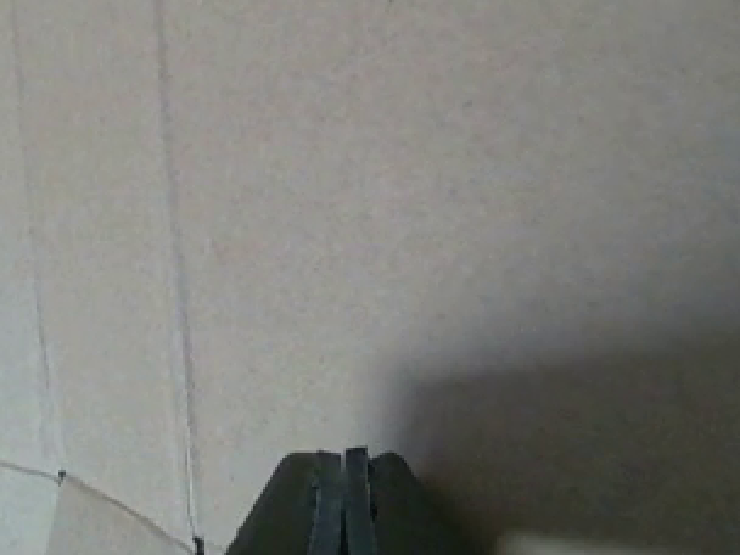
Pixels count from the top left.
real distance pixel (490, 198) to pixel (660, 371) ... 22 mm
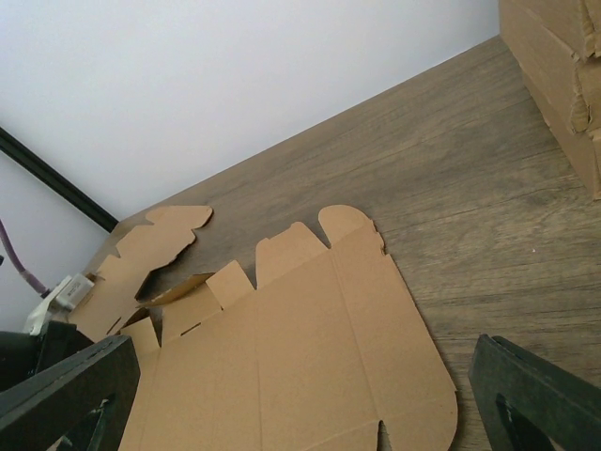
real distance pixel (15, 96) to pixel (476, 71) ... 834 mm
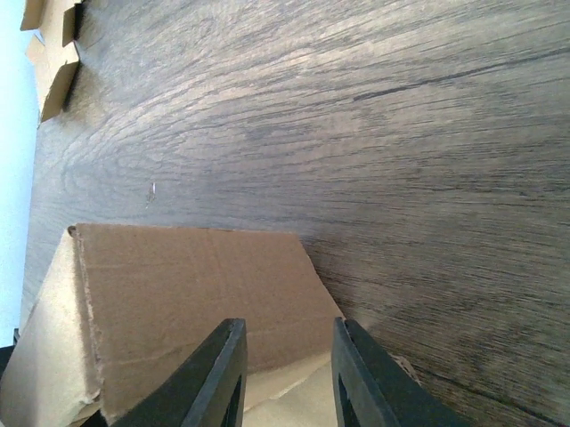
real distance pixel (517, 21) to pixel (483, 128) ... 33 mm
